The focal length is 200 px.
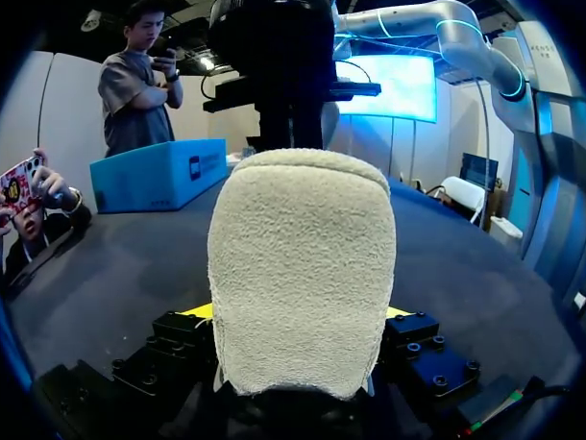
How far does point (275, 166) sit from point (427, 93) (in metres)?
1.952

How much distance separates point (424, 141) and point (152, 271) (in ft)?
8.250

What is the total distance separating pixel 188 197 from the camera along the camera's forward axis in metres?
0.416

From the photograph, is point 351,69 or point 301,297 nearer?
point 301,297

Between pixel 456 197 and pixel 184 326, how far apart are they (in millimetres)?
1402

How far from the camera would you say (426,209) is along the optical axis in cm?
39.9

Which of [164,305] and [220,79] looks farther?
[220,79]

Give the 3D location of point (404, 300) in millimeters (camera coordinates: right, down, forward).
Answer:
(102, 73, 155)

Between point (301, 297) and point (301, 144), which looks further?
point (301, 144)

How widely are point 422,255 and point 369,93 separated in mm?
207

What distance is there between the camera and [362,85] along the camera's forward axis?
11.9 centimetres

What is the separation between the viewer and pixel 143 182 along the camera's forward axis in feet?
1.118

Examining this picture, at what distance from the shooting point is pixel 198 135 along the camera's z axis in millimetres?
2274

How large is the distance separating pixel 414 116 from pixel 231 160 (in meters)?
1.688

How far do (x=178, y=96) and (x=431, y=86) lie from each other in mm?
1857

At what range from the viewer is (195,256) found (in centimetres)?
22.0

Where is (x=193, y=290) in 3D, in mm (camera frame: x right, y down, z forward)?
(-94, 66, 167)

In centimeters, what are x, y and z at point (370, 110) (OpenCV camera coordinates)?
(72.1, -104.2, 161.6)

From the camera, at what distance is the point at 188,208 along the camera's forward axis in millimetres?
381

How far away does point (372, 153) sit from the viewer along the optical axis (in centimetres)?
203.4

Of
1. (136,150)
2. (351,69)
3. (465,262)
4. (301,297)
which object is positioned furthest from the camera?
(351,69)

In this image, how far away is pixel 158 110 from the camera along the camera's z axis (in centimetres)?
62.8

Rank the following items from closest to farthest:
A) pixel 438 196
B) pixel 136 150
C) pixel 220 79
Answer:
pixel 136 150 → pixel 438 196 → pixel 220 79
